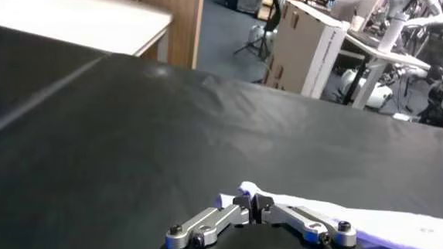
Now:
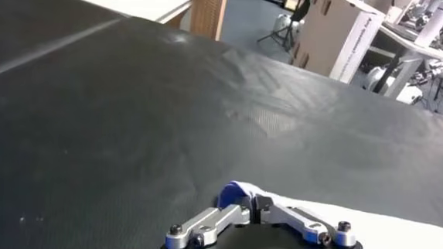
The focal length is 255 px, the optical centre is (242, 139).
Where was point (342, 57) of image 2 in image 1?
[314, 67]
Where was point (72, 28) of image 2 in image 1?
[58, 72]
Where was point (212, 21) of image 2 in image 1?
[188, 44]
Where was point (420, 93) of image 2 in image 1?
[391, 92]
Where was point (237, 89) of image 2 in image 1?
[217, 116]
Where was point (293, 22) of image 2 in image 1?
[266, 32]
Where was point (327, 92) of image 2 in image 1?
[299, 110]
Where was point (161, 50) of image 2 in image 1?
[144, 86]
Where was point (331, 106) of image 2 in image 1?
[303, 123]
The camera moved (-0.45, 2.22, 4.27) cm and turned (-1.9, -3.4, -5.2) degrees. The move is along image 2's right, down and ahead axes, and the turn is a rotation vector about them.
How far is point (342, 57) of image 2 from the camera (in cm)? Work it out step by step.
In image 1: (314, 67)
Lens distortion: small
Without the rotation = (314, 67) rotated by (1.9, 3.4, 5.2) degrees = (338, 64)
Shift in y = 64 - 57 = 7 px, too small to triangulate
Depth by eye ~ 112.2 cm
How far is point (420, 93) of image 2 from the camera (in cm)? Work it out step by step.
In image 1: (391, 92)
Lens distortion: small
Without the rotation = (391, 92) rotated by (1.9, 3.4, 5.2) degrees = (417, 96)
Shift in x = 417 - 420 = -3 px, too small to triangulate
Depth by eye ~ 260.5 cm
